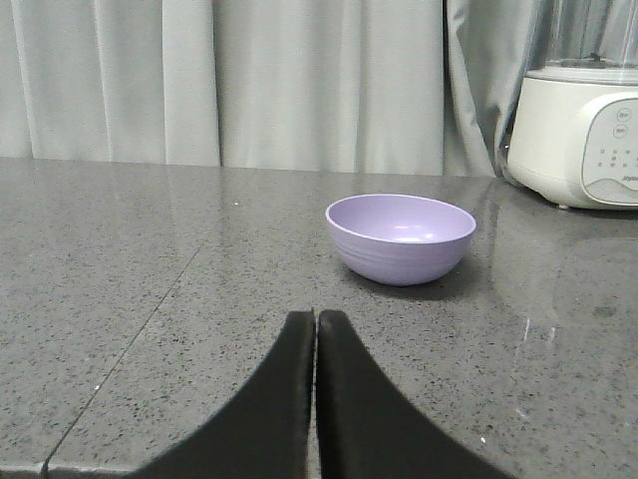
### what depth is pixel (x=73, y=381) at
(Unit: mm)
313

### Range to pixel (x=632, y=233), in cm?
59.9

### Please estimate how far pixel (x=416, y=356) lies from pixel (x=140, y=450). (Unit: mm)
185

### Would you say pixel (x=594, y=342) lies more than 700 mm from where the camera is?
no

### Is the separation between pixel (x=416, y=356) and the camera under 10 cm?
no

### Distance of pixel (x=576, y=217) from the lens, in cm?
65.0

